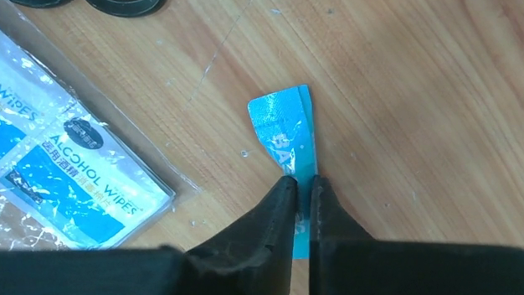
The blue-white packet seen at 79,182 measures 0.050 meters across.
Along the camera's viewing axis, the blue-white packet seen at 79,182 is 0.139 meters out.
